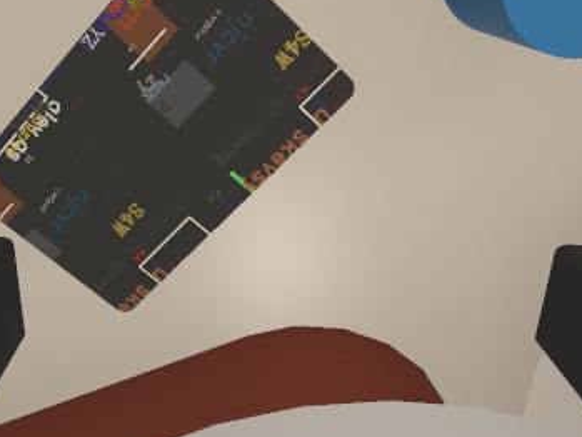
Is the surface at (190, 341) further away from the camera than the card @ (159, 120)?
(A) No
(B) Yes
(B) Yes

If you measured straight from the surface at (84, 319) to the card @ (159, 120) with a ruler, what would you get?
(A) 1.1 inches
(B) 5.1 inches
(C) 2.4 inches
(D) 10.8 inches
(C) 2.4 inches

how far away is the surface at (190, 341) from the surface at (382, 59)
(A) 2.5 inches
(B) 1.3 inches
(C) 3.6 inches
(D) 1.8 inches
(C) 3.6 inches

